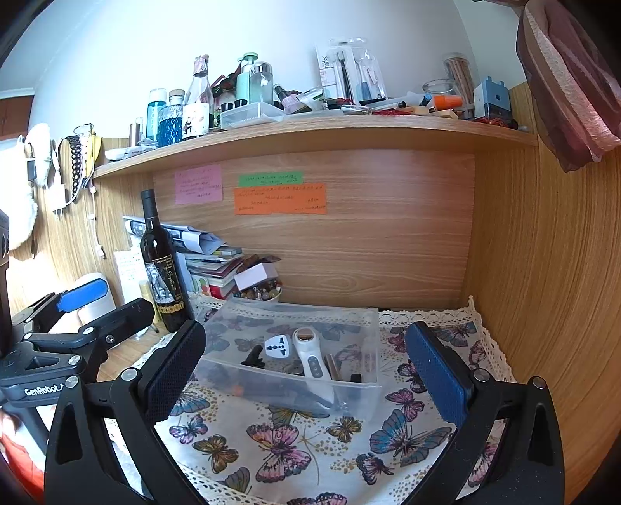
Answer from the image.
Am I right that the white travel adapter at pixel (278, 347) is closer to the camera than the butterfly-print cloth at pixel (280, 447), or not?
no

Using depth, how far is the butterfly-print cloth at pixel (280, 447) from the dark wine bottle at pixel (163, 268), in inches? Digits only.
13.9

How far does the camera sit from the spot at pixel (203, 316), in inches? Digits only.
18.5

